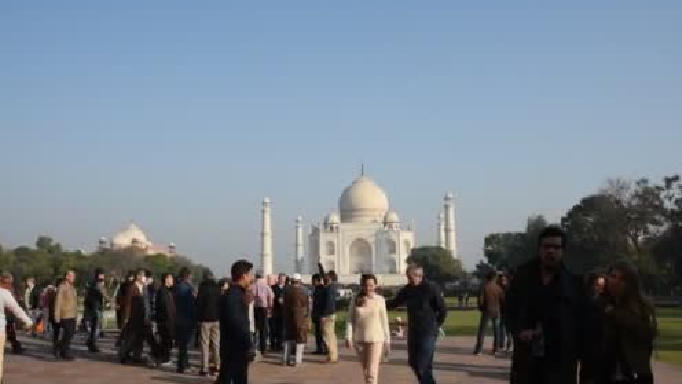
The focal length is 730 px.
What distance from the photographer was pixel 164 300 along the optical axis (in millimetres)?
11230

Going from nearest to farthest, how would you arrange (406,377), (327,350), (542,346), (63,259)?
(542,346)
(406,377)
(327,350)
(63,259)

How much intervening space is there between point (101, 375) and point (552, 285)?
7.69 metres

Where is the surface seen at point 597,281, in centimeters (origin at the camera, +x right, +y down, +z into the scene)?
(278, 97, 799)

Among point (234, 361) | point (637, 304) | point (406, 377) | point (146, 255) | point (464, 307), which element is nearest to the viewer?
point (637, 304)

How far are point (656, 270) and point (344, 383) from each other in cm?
3198

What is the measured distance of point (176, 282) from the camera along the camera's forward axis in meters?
11.2

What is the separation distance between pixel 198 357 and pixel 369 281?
571cm

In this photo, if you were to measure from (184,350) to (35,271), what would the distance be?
149 ft

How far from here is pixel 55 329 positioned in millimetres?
11874

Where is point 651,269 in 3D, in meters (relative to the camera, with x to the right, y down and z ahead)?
(15.65, 3.89, 37.26)

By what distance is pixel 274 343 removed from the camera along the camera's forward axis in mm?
14120

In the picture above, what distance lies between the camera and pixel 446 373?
1050 centimetres

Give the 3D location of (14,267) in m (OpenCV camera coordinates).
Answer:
(-23.48, 5.43, 52.34)

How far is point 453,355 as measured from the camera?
13.0m

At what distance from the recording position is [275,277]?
50.4ft

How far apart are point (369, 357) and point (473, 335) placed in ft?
35.5

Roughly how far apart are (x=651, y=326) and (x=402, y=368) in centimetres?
632

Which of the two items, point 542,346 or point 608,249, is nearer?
point 542,346

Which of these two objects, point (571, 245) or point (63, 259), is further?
point (63, 259)

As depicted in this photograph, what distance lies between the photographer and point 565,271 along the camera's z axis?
4151 millimetres

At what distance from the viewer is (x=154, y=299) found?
12.5 metres
